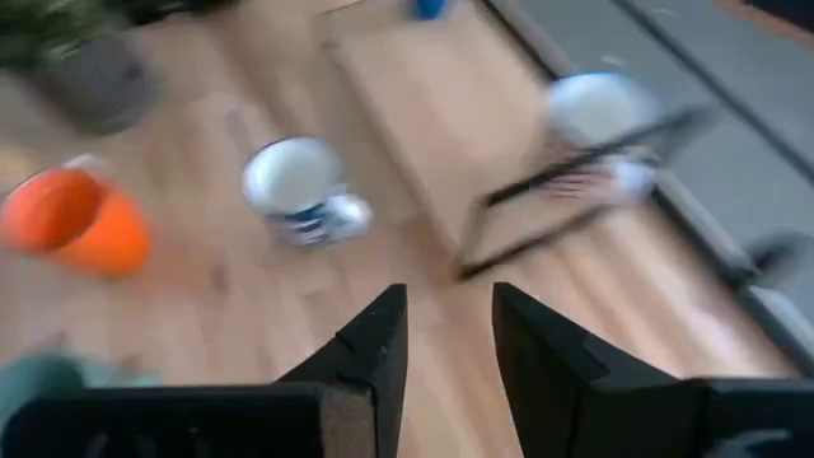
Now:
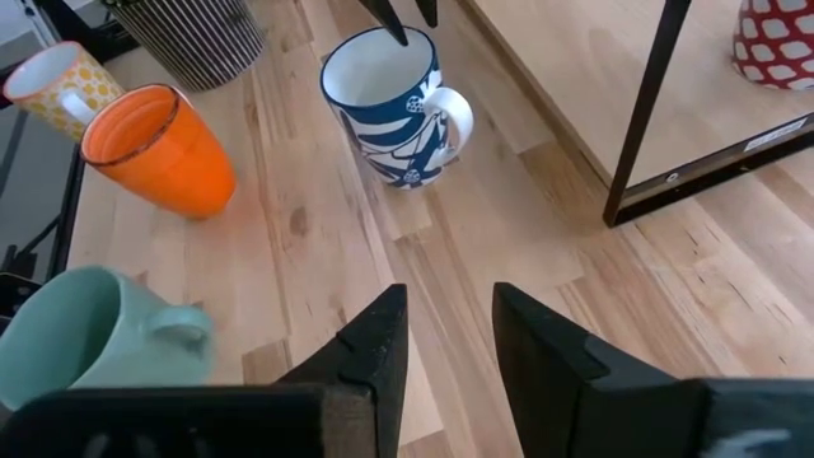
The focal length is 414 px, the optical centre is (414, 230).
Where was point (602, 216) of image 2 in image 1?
[451, 276]
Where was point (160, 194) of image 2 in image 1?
[86, 266]
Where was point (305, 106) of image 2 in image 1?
[213, 166]
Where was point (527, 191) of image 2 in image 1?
[402, 255]
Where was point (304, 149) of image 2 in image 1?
[216, 210]
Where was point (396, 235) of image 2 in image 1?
[306, 291]
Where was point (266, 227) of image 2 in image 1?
[188, 284]
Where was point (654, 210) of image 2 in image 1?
[484, 271]
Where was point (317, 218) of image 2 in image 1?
[236, 276]
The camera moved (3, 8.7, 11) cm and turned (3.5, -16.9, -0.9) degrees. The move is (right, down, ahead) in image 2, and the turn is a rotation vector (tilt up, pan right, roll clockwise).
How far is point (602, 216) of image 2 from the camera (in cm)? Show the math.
Same point in image 1: (451, 276)
Lens distortion: small
Corrected for the turn = (451, 276) rotated by (-3.5, 16.9, 0.9) degrees = (581, 308)
Shift in y = 308 - 216 = 92 px
Pixels from centre = 308 - 230 = 78 px
Depth = (focal length · move down - pixels from centre · move ahead) / shift = (414 · 8.7 - 78 · 11) / 92 = (3601.8 - 858) / 92 = 2743.8 / 92 = 29.8 cm
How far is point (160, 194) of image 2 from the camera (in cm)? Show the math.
Same point in image 1: (86, 266)
Lens distortion: small
Corrected for the turn = (86, 266) rotated by (-3.5, 16.9, 0.9) degrees = (249, 281)
Shift in x = 249 - 160 = 89 px
Pixels from centre = 249 - 414 = -165 px
Depth = (focal length · move right - pixels from centre · move ahead) / shift = (414 · 3 - (-165) · 11) / 89 = (1242 - (-1815)) / 89 = 3057 / 89 = 34.3 cm
